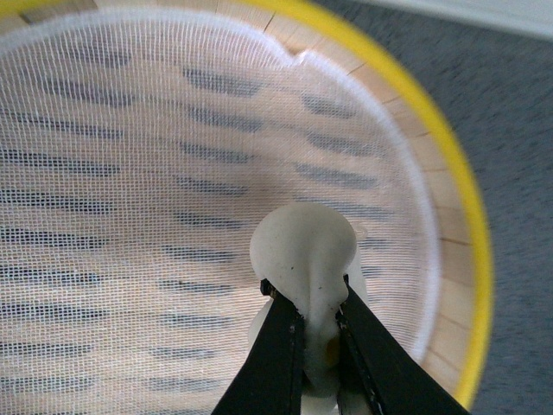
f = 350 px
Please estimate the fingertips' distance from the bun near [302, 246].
2.2 centimeters.
